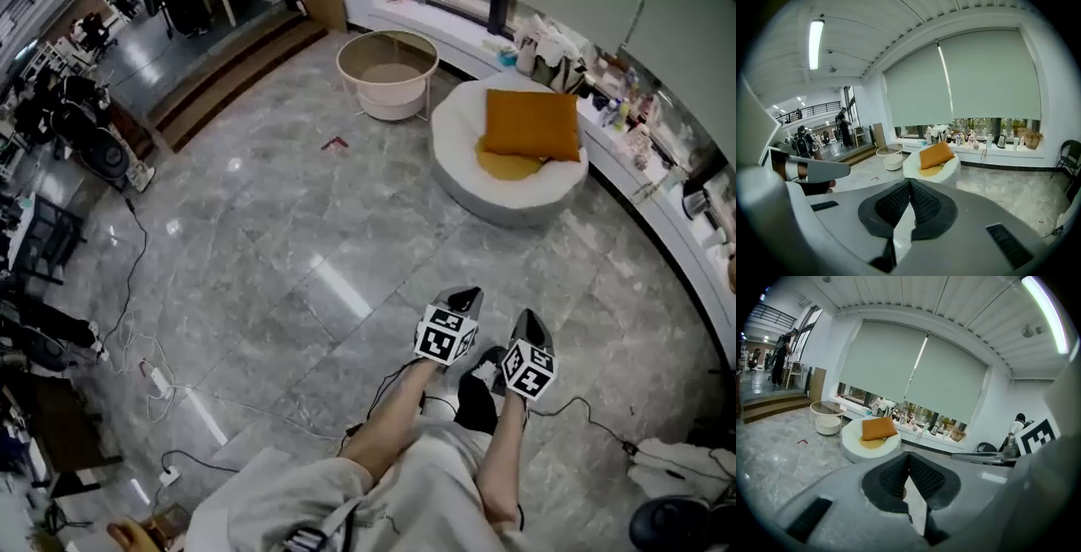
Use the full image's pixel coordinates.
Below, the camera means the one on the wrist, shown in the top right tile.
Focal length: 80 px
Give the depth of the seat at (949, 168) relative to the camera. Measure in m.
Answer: about 0.967 m
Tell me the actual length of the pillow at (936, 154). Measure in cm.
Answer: about 51.7 cm
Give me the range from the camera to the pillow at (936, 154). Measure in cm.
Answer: about 122.8 cm
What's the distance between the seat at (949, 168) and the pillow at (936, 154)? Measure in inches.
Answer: about 12.2 in
